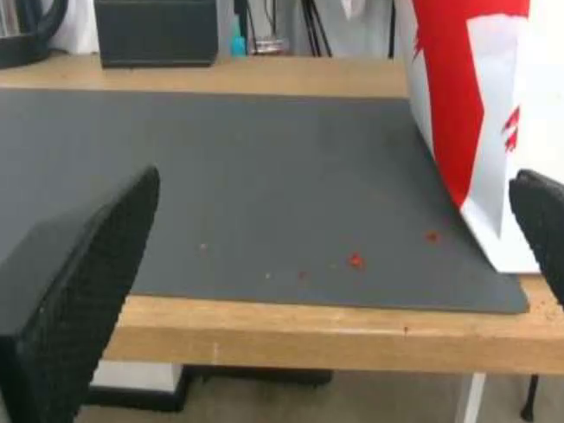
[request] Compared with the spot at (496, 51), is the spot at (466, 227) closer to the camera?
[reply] nope
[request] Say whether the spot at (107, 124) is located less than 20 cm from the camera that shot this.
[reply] nope
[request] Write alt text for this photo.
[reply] Open black gripper fingers in front of a wooden table with a crumb-specked grey mat and a red and white package.
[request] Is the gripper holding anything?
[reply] No, the black fingers are wide apart with nothing held between them.
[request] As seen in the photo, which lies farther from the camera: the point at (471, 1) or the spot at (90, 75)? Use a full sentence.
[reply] In terms of distance to the camera, between the point at (471, 1) and the spot at (90, 75) the larger belongs to the spot at (90, 75).
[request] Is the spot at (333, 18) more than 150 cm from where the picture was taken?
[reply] yep
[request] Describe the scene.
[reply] A dark grey mat lies on a wooden table, with a few small reddish crumbs near its front edge. A red and white bag or package stands on the right, and a dark box and part of a shiny metal vessel are at the back left. Black gripper fingers show at both sides of the view.
